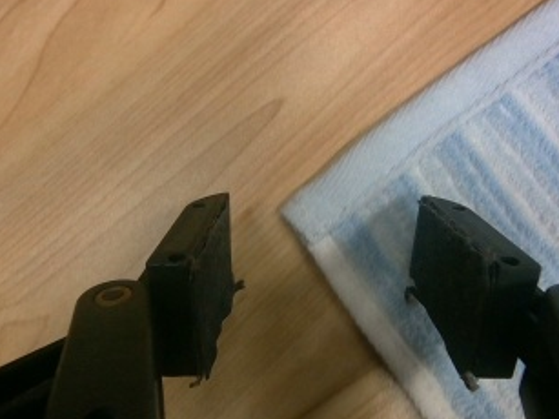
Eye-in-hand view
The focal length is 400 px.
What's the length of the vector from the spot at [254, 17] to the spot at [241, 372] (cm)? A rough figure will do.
about 10 cm
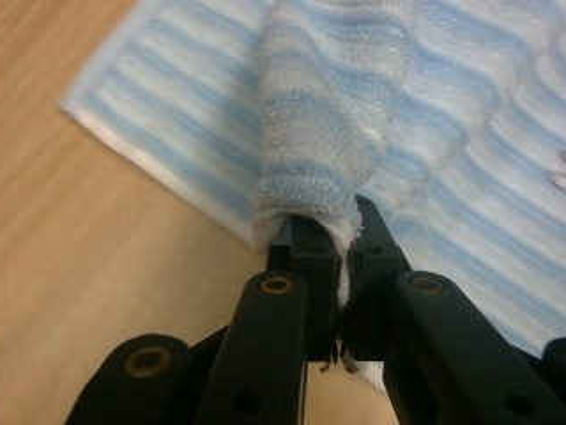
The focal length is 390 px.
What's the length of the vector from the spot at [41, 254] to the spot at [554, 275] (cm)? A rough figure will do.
about 24 cm
